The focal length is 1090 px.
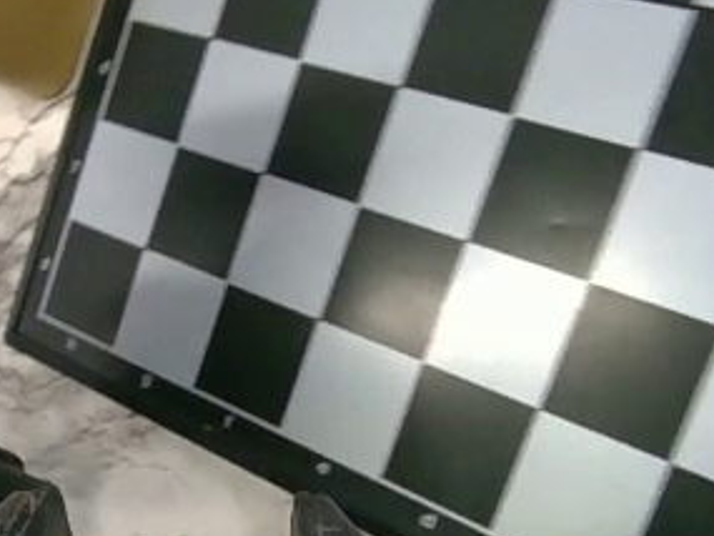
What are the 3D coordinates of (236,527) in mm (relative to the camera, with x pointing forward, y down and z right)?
(315, 77, -36)

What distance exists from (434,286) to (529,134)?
4.3 cm

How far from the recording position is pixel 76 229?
33.3 cm

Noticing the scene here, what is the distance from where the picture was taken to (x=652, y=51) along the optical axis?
0.853 feet

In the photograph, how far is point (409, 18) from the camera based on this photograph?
289mm

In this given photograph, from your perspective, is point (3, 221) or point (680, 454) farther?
point (3, 221)

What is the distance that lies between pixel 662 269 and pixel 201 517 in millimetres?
152

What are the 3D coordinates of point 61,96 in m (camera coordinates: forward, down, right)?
(0.364, -0.058, -0.100)

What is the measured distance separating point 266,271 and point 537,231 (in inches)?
2.96

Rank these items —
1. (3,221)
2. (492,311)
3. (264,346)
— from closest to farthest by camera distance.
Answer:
(492,311)
(264,346)
(3,221)

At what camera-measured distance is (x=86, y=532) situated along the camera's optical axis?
340 mm

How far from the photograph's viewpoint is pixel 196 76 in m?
0.318

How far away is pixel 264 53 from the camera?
30.8 centimetres

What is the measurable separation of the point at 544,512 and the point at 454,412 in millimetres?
32

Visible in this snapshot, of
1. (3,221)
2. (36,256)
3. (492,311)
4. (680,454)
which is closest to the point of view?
(680,454)

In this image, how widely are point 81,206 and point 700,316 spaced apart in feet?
0.601

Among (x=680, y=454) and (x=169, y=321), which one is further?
(x=169, y=321)

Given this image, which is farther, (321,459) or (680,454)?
(321,459)

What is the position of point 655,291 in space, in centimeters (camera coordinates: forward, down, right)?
(25.4, 0.6, 6.6)

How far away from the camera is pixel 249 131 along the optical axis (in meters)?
0.307

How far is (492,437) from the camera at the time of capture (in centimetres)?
26.6

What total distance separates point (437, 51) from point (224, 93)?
64 millimetres

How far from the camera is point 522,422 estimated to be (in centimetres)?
26.4
